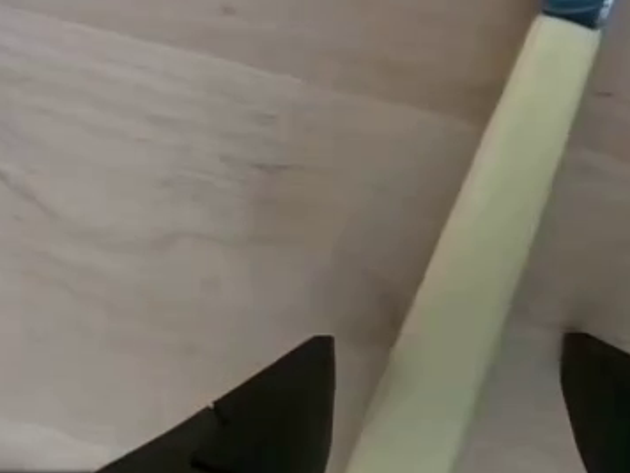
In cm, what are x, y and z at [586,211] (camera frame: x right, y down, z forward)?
(4.3, -0.4, 8.7)

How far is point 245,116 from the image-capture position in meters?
0.099

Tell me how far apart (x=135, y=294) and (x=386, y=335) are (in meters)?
0.051

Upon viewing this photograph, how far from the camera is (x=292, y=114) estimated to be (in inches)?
3.78

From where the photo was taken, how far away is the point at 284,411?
7.3 centimetres

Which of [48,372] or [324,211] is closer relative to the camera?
[324,211]

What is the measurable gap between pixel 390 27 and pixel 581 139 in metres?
0.034

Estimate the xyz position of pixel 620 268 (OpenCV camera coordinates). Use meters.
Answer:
(0.050, 0.005, 0.088)

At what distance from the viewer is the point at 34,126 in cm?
11.1

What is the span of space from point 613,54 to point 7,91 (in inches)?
4.02

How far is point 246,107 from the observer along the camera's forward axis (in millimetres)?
98

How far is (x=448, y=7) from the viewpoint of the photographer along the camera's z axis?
8.4 cm

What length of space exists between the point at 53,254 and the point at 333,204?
0.059 metres

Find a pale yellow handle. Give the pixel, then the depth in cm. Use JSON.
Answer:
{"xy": [482, 255], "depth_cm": 8.9}

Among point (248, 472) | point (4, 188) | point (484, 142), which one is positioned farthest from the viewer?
point (4, 188)

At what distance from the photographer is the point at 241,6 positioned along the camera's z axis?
93 mm

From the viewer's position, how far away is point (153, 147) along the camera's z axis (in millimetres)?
106

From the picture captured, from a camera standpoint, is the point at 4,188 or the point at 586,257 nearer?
the point at 586,257
